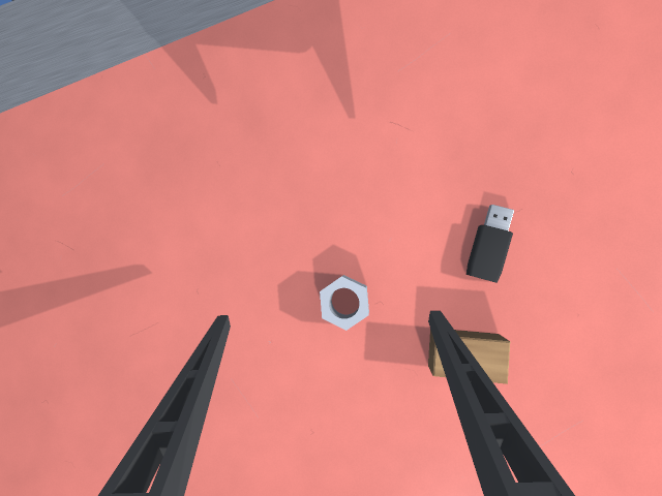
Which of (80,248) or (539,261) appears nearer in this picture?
(539,261)

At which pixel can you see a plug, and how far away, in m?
[491, 245], 0.191 m

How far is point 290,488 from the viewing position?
0.693 ft

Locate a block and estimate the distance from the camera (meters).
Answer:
(483, 349), 0.181 meters

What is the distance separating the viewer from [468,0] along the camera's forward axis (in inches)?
7.95

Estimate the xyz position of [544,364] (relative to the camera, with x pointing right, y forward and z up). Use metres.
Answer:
(0.116, 0.194, -0.063)

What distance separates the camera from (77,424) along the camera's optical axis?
22.9 centimetres

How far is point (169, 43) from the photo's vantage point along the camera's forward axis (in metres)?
0.224

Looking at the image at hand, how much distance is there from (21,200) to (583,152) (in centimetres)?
34.5

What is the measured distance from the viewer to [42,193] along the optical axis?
23.4 centimetres

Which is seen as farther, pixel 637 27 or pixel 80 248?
pixel 80 248

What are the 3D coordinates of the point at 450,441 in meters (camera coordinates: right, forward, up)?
(0.067, 0.200, -0.109)

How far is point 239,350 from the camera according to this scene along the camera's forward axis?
216mm

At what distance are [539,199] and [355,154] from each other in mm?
105

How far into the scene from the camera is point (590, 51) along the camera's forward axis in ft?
0.635

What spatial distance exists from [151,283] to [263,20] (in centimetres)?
17.6

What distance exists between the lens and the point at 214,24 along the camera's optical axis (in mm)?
221

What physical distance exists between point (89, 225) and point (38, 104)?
0.291 ft

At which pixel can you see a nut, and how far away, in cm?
(338, 316), 19.8 cm
